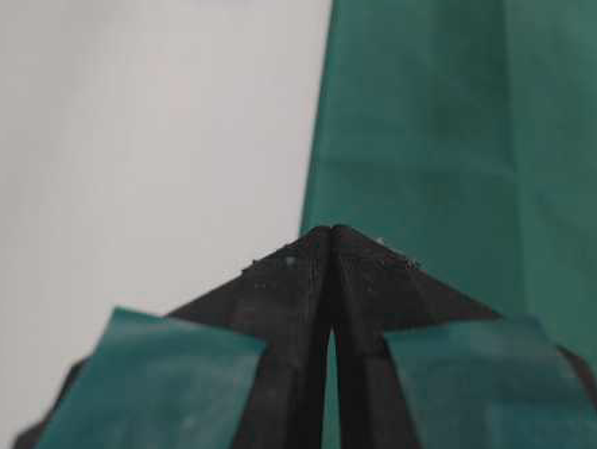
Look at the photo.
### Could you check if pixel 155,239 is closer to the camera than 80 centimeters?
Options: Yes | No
Yes

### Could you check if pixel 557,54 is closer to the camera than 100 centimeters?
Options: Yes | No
Yes

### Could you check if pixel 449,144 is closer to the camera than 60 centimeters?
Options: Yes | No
Yes

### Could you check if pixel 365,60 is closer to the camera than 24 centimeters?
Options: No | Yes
No

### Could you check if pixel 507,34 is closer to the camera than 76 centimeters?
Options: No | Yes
Yes

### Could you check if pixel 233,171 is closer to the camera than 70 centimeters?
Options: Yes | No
Yes

